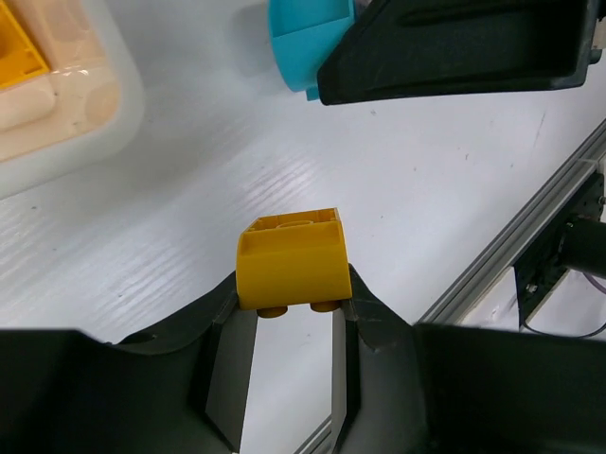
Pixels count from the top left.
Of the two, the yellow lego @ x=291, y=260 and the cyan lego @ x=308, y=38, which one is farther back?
cyan lego
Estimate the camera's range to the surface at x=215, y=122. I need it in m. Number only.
0.191
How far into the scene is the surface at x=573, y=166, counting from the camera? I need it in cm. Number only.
43.4
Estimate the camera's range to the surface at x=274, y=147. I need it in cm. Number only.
21.4
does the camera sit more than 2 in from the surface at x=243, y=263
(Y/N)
Y.
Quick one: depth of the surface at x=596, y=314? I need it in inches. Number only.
24.8
